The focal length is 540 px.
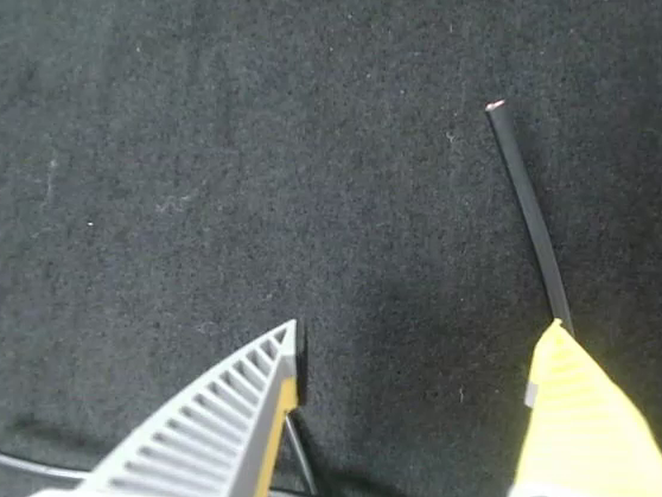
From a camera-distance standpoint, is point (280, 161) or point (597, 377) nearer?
point (597, 377)

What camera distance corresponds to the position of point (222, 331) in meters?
0.15

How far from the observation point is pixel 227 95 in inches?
6.39

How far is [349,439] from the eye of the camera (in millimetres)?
149

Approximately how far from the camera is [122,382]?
15.3 cm

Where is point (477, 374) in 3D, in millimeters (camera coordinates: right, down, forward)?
(41, 35, 150)

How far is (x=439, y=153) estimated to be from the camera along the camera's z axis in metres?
0.16

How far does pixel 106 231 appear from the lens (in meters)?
0.16

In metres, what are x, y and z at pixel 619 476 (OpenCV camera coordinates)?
(0.043, 0.034, 0.080)

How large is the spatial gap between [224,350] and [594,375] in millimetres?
95

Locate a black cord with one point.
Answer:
(522, 189)

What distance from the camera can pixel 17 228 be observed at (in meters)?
0.16

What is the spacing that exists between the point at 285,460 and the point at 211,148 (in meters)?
0.09

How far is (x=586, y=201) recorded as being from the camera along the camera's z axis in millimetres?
154

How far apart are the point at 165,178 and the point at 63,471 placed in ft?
0.28

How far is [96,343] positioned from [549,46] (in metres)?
0.16

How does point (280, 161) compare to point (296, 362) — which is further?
point (280, 161)
